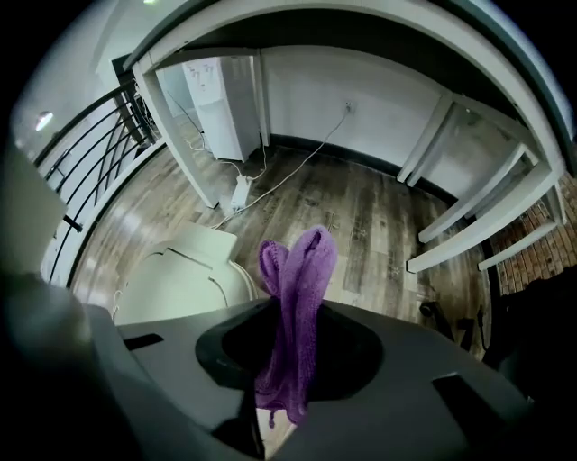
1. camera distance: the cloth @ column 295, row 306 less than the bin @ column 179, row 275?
yes
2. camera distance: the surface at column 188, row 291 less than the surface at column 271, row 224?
yes
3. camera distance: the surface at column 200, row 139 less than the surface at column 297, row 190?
no
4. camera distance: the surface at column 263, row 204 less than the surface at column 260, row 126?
yes
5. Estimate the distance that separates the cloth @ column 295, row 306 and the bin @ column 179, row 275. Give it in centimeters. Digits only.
15.2
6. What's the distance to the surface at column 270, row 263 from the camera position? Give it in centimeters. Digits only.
11.3
